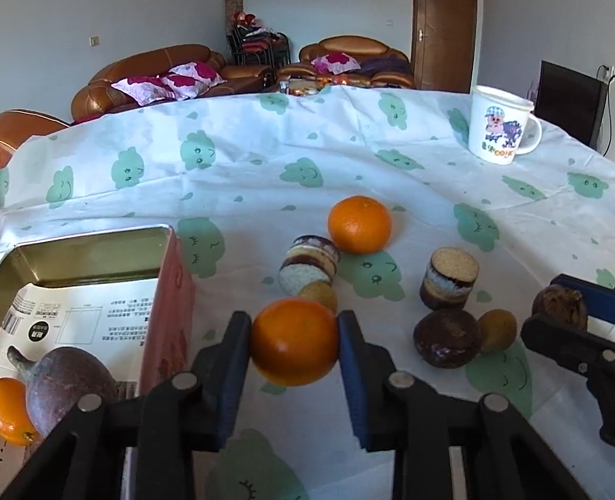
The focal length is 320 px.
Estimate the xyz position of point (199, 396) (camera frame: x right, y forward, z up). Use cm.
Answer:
(-2.8, 7.4, -3.9)

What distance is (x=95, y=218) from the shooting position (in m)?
0.257

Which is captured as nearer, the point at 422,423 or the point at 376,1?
the point at 422,423

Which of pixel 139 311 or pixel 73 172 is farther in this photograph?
pixel 73 172

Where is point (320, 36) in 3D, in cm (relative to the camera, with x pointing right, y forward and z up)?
(20.7, 362.0, 286.2)

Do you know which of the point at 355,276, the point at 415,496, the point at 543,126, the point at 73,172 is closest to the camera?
the point at 415,496

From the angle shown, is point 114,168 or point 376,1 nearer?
point 114,168

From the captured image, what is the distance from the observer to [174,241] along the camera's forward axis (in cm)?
17.6

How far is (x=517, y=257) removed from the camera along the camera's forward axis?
0.224 meters

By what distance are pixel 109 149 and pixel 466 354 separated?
424 millimetres

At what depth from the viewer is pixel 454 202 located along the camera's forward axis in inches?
10.96

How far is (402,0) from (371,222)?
14.639ft

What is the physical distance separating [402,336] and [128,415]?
0.151 meters

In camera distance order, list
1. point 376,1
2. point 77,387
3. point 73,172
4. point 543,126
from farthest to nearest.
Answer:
point 376,1, point 543,126, point 73,172, point 77,387

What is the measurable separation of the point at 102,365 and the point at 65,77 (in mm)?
2820

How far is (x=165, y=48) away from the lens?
99.42 inches

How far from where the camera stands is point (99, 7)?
5.661ft

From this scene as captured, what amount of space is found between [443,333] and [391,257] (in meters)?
0.089

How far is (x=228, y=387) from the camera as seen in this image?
0.079 meters

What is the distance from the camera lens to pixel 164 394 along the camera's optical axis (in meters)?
0.070

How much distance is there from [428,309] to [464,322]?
0.037 meters

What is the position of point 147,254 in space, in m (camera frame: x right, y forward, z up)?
(-0.108, 0.198, -0.004)

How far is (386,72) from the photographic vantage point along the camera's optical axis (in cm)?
306.9
